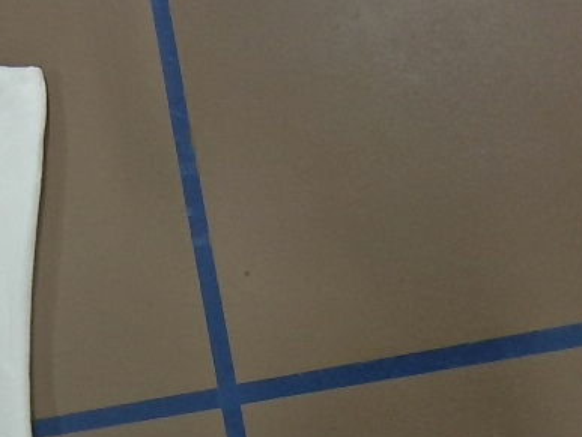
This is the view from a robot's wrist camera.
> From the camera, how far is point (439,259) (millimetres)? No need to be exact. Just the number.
327
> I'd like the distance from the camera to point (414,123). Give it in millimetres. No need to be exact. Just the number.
335
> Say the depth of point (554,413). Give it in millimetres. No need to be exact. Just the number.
311
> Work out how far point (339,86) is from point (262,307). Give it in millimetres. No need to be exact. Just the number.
115
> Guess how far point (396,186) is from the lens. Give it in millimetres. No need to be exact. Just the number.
334
